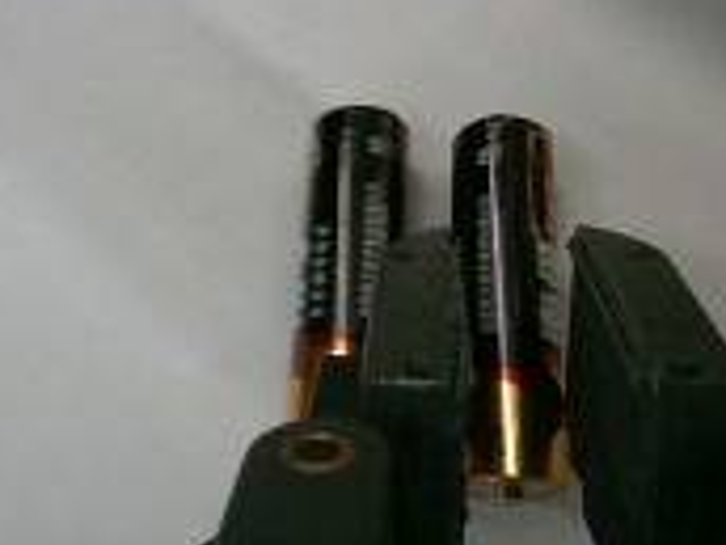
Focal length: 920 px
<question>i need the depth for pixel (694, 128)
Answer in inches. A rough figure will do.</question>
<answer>5 in.</answer>
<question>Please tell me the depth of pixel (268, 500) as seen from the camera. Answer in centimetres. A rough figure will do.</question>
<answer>7 cm.</answer>
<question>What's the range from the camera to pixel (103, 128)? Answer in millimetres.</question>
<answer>147 mm.</answer>
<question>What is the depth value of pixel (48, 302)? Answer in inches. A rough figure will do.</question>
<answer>5 in.</answer>
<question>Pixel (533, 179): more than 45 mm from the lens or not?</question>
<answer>Yes.</answer>
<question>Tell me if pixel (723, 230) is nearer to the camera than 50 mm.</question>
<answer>No.</answer>
